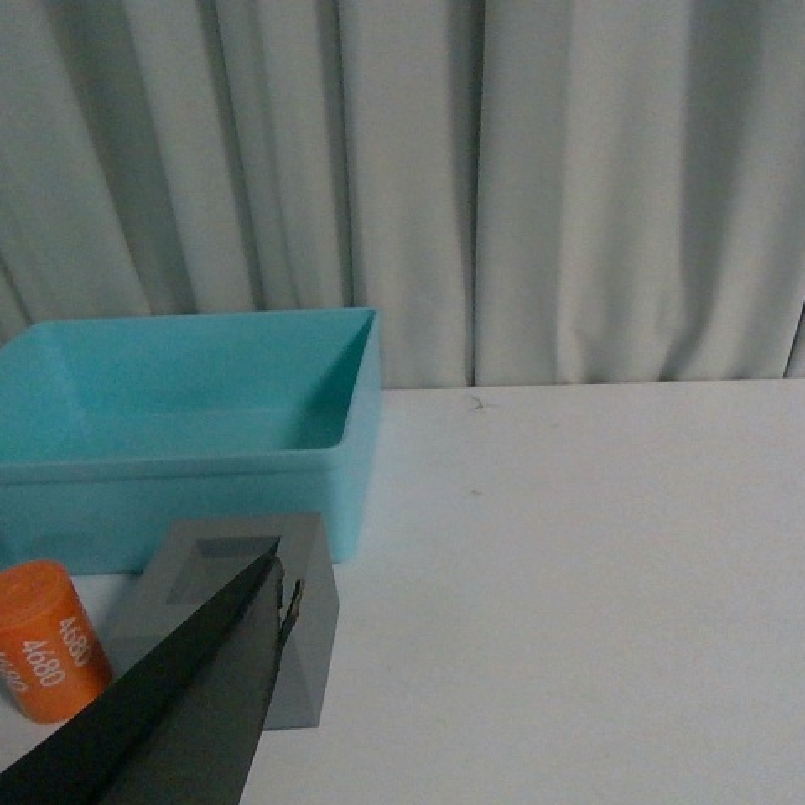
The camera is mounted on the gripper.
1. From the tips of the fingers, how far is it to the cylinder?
Approximately 339 millimetres.
